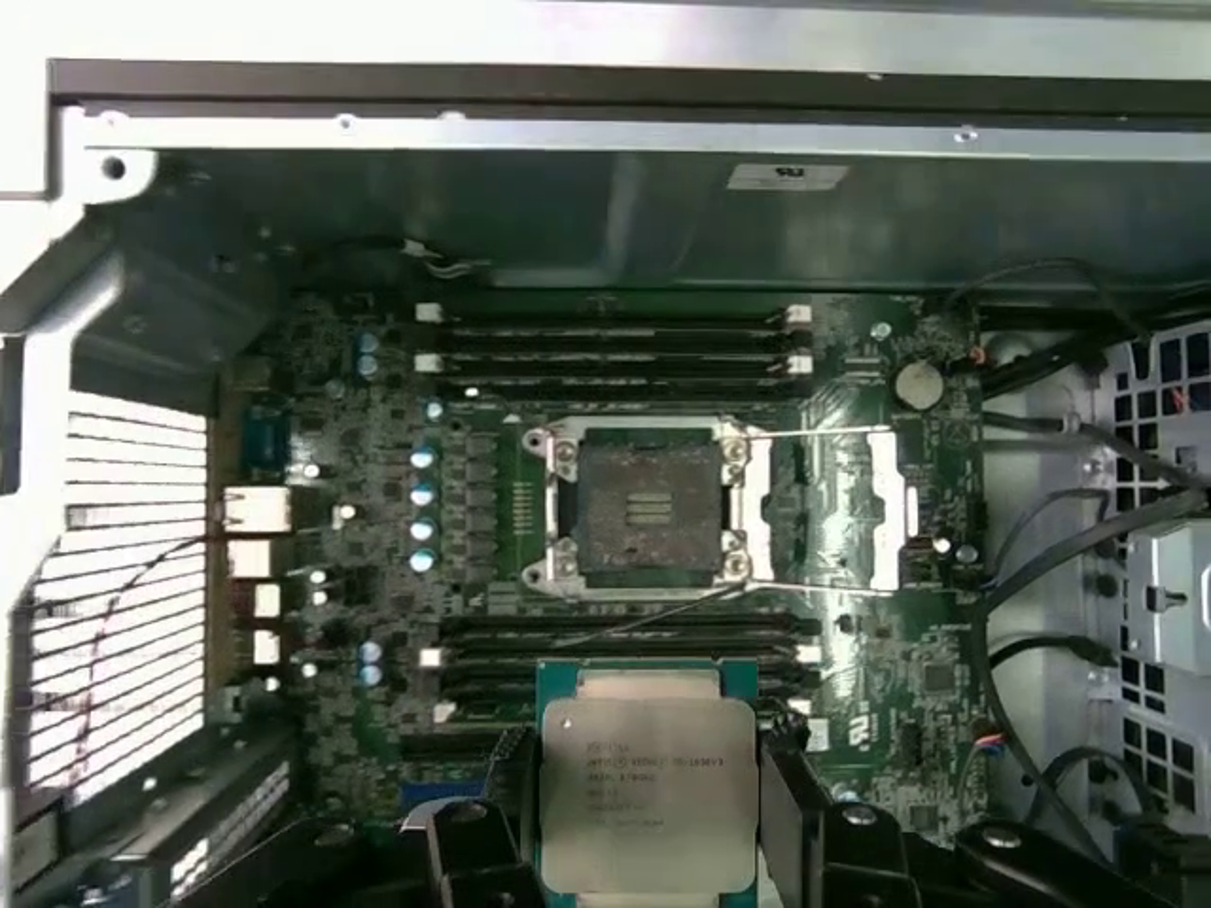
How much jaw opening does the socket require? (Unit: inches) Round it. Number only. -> 3
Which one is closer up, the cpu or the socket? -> cpu
